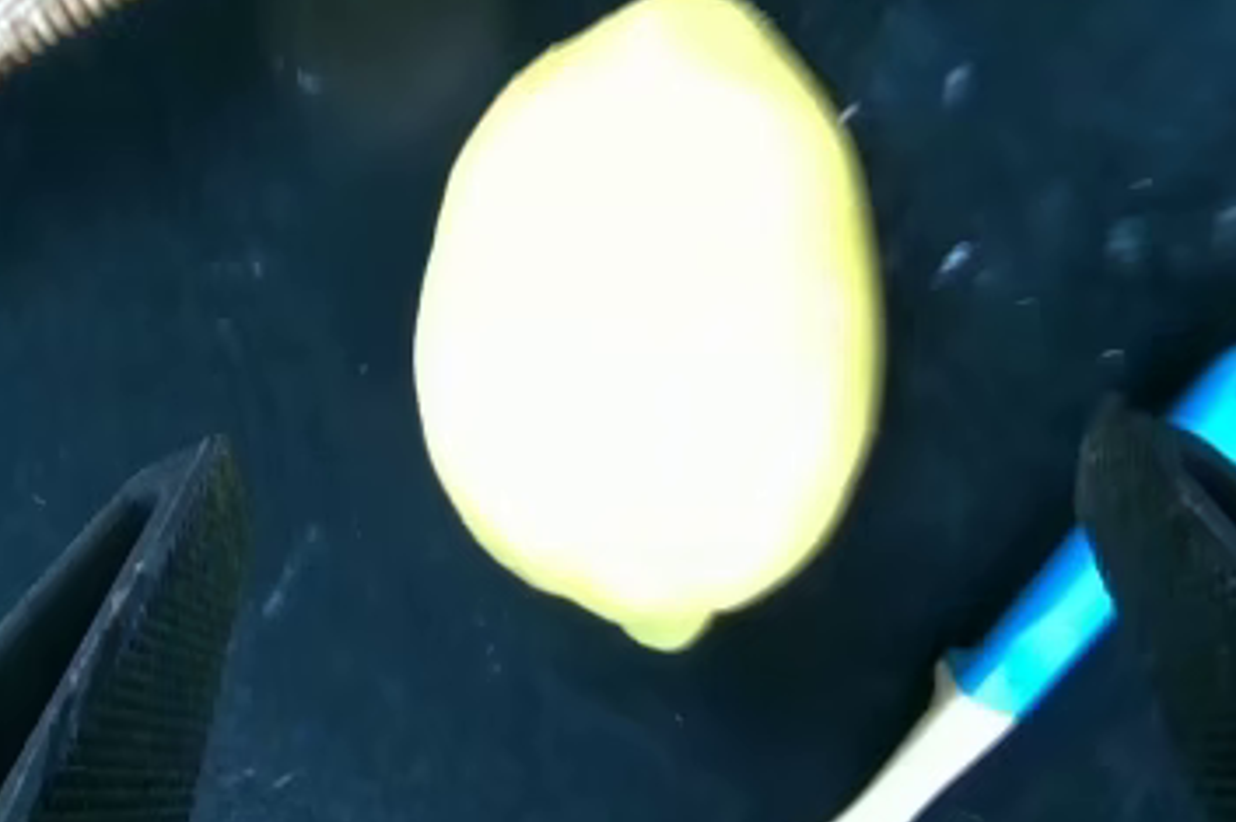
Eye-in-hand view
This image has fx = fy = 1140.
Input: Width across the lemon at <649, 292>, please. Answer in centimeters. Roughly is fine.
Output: Approx. 7 centimeters.
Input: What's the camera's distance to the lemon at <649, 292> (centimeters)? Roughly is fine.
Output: Approx. 14 centimeters.
